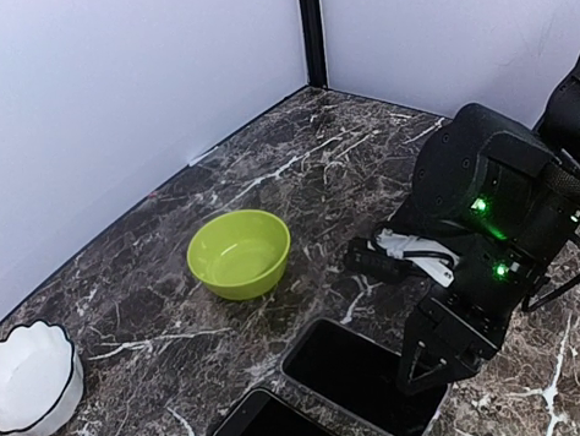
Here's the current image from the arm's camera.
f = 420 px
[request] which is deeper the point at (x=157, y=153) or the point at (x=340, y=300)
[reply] The point at (x=157, y=153), by depth.
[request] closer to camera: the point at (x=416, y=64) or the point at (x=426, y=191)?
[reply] Should be the point at (x=426, y=191).
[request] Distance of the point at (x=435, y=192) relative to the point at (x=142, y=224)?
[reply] Just about 46.0 cm.
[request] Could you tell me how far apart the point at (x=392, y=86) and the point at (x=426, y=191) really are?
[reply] It comes to 64.6 cm.
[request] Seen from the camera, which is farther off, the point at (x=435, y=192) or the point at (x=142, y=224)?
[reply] That would be the point at (x=142, y=224).
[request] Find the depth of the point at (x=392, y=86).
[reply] I'd say 81.6 cm.
